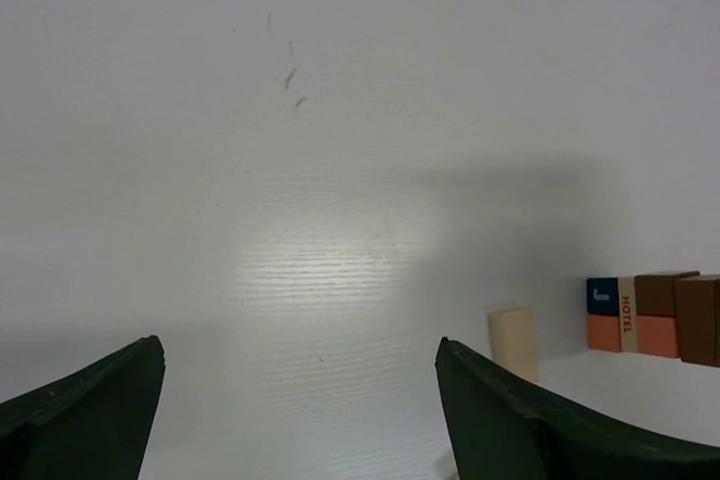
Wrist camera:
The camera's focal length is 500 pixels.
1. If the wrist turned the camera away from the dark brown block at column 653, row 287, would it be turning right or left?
left
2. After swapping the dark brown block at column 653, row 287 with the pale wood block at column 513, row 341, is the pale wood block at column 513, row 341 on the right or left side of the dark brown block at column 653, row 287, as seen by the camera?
right
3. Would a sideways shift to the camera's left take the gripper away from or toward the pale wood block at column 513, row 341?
away from
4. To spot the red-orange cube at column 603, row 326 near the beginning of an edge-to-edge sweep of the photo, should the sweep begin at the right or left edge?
right
